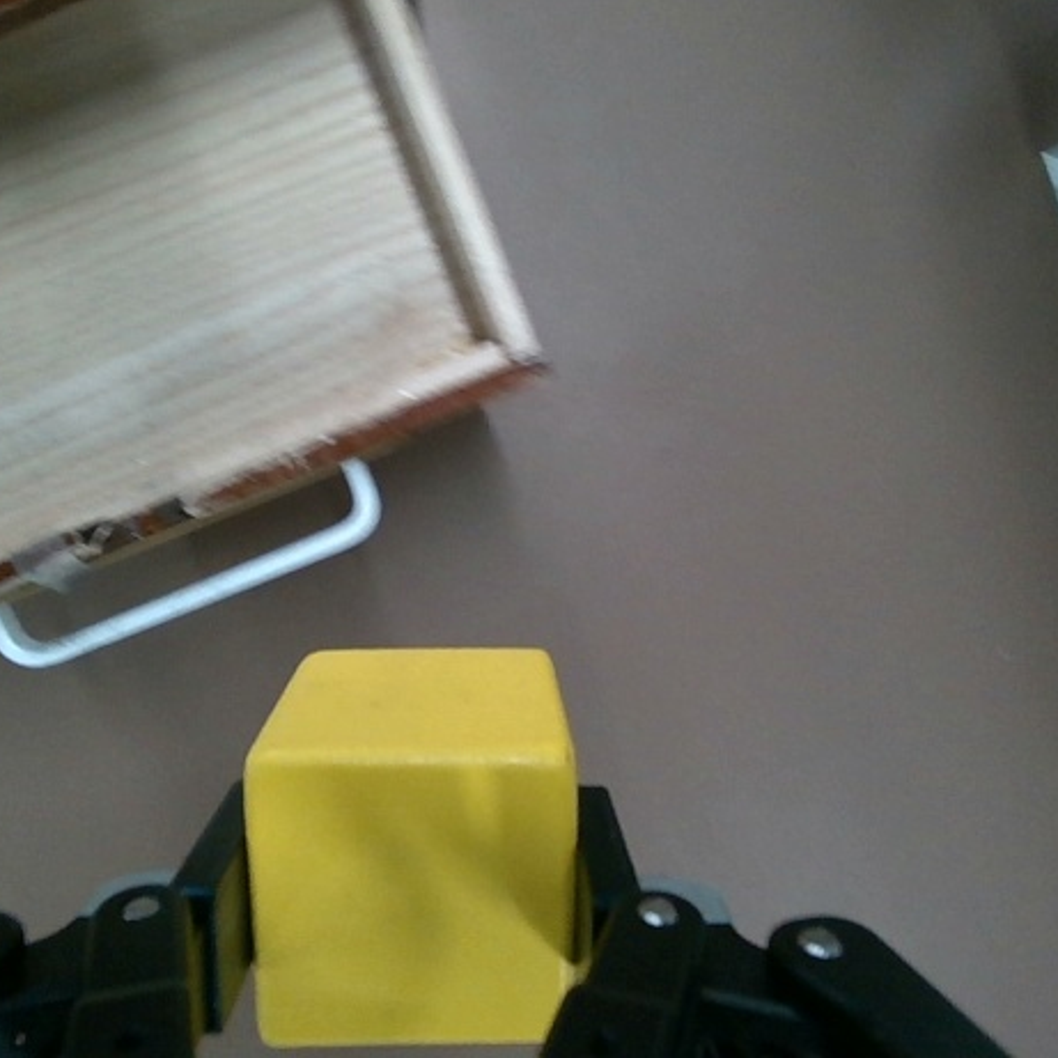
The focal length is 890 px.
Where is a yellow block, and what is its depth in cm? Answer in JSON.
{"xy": [411, 772], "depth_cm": 13.9}
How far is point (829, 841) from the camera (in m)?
0.52
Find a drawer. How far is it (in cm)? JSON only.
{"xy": [145, 260], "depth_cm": 37.4}
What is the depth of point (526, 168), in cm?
49.4
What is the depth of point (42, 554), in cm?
31.9
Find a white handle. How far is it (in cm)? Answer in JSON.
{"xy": [8, 634], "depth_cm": 35.9}
